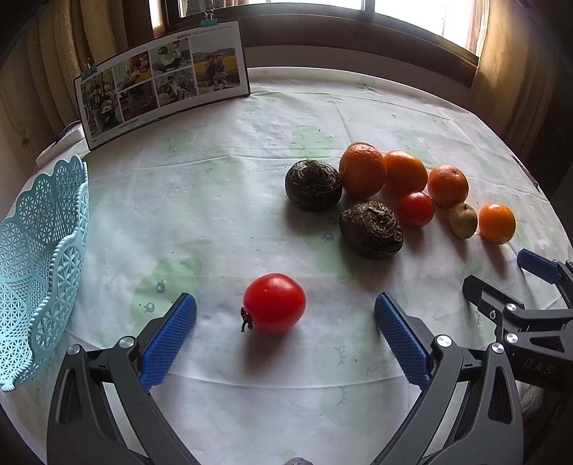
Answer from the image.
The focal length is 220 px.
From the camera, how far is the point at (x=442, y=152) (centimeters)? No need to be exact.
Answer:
Approximately 21 cm.
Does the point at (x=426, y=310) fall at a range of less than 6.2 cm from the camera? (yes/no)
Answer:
No
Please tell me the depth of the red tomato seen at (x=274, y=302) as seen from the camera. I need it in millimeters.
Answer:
About 91 mm from the camera.
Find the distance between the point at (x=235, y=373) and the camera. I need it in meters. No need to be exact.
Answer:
Depth: 0.09 m.
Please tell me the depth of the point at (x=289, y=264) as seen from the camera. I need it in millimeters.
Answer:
That's 129 mm.
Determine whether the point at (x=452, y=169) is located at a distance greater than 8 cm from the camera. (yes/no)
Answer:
Yes
